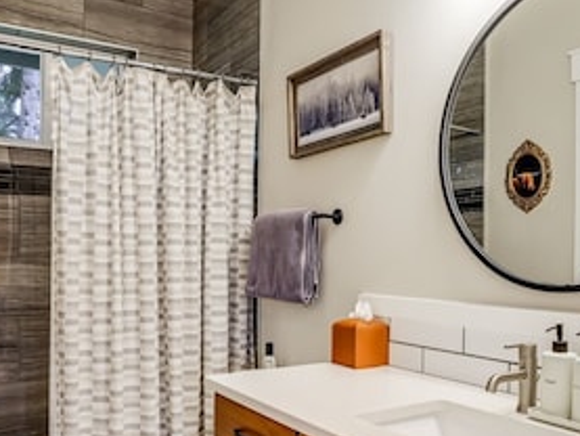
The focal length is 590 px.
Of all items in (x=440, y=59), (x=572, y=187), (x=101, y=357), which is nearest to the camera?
(x=572, y=187)

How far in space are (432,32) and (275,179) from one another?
98 cm

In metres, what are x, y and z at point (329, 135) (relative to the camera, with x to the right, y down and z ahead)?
(0.14, -0.29, 2.15)

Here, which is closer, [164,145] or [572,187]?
[572,187]

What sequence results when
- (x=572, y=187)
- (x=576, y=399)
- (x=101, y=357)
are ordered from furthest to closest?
(x=101, y=357) → (x=572, y=187) → (x=576, y=399)

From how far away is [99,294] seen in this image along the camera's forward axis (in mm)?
2309

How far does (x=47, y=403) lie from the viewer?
9.30ft

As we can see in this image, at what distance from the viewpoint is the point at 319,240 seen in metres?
2.20

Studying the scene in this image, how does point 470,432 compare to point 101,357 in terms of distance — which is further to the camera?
point 101,357

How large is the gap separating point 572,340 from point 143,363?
1.64 m

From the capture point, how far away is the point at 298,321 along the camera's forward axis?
2.32 m

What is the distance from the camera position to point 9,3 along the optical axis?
292 centimetres

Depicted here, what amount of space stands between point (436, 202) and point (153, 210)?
3.94ft

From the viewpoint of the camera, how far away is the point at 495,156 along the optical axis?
157cm

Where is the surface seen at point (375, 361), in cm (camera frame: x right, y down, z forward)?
(27, 45, 180)

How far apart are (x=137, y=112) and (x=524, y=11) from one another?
150cm

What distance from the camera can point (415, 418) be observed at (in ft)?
4.44

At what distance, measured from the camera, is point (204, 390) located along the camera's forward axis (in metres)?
2.47

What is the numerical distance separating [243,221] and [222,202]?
131 mm

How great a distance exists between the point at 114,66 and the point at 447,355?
1.72 meters

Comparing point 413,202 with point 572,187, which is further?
point 413,202

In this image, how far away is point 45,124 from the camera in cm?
294

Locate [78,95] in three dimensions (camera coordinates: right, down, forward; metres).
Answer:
(-0.80, -0.46, 2.34)
